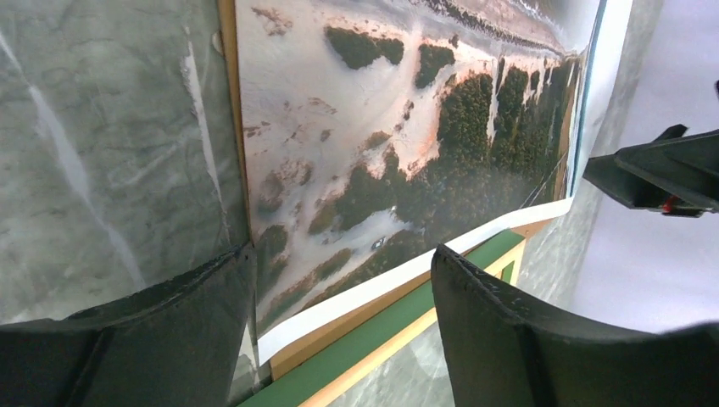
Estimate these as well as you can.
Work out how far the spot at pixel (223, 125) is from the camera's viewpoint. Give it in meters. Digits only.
0.13
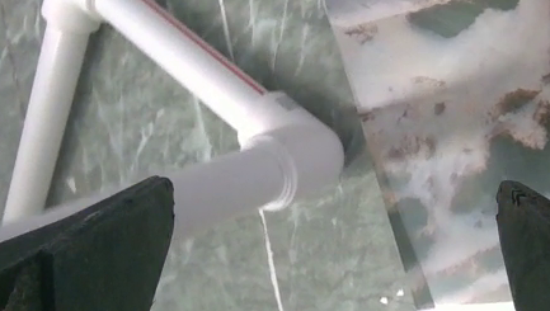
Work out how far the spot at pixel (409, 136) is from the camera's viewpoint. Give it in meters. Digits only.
0.24
